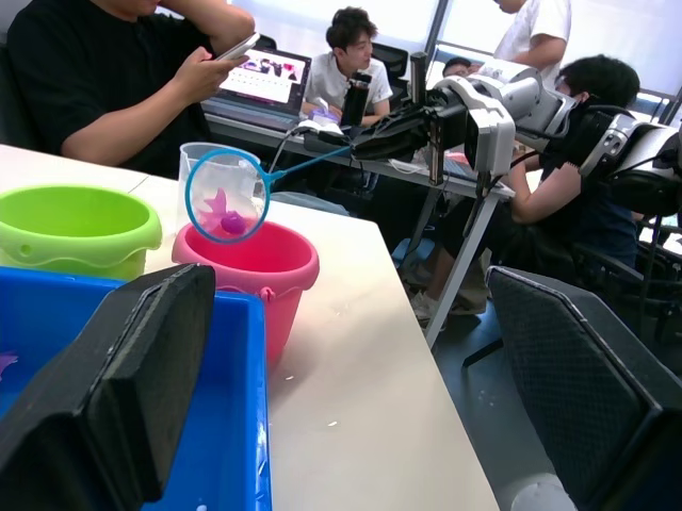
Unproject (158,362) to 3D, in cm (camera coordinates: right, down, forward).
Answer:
(-2.7, 1.6, 6.4)

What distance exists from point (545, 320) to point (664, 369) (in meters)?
0.019

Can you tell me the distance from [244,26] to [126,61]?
0.886ft

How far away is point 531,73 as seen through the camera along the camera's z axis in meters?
0.389

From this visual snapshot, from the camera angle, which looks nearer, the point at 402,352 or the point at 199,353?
the point at 199,353

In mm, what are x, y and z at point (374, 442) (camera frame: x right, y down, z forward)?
(27, 139, 311)

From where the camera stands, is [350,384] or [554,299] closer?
[554,299]

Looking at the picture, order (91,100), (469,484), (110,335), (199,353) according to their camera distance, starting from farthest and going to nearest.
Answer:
(91,100) > (469,484) > (199,353) > (110,335)

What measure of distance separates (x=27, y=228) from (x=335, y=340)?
28.1cm

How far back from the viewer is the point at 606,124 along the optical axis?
376 mm

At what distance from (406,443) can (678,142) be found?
0.320m

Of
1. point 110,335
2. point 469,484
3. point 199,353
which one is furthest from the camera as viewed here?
point 469,484

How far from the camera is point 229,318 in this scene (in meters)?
0.278

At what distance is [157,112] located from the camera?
84.9 cm

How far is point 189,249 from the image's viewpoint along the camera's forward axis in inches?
12.14

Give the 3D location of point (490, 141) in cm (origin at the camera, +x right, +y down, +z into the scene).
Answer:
(11.9, -9.0, 32.7)

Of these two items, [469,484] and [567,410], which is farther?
[469,484]

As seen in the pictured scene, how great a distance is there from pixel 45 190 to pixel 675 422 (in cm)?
41.8

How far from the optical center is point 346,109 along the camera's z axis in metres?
1.395

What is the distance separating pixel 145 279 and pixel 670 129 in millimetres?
426

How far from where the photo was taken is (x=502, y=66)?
40.5cm

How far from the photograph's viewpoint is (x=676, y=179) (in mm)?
325

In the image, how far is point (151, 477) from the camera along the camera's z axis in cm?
6.3
